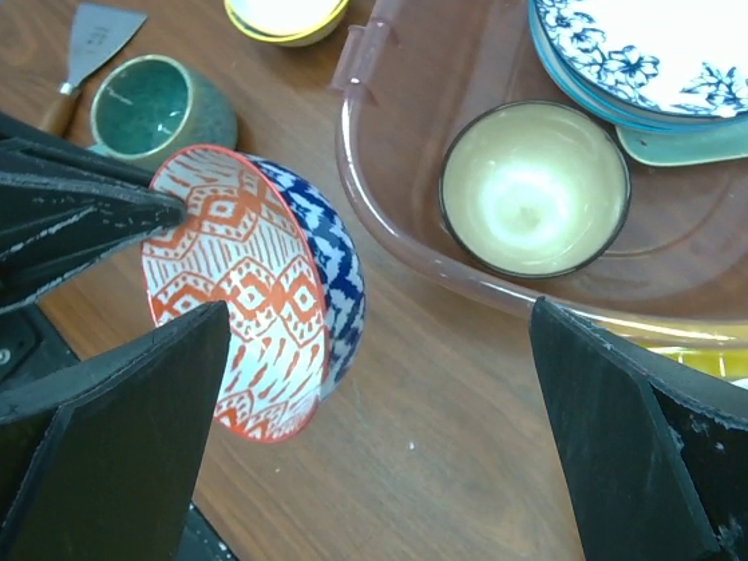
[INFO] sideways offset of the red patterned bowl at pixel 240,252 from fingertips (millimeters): 66 to the left
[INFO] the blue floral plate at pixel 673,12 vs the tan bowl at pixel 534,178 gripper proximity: tan bowl
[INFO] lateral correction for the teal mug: left
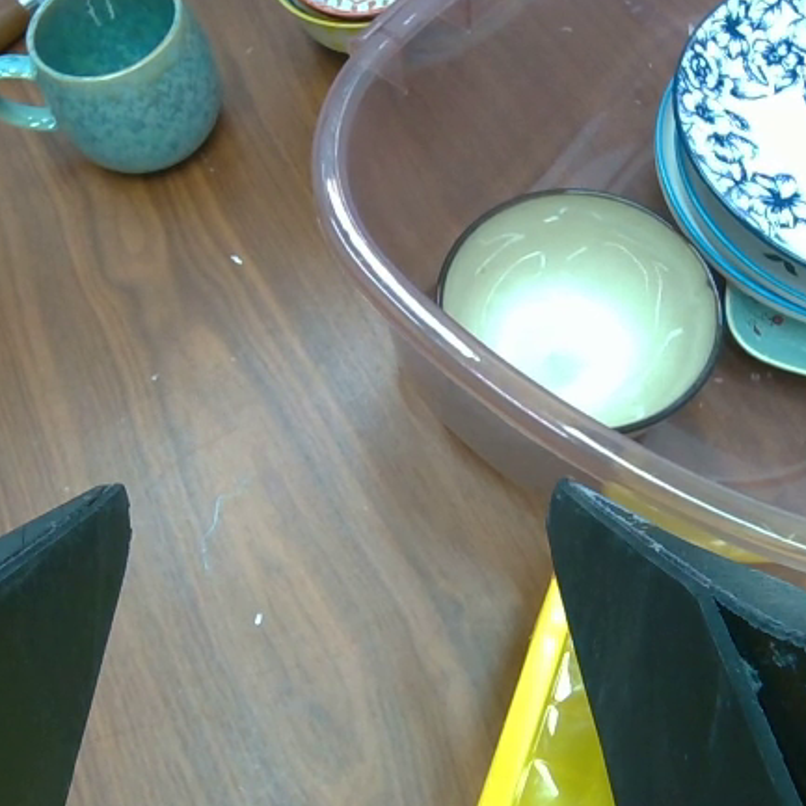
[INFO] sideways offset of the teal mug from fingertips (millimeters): 128 to the left
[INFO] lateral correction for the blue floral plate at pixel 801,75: right
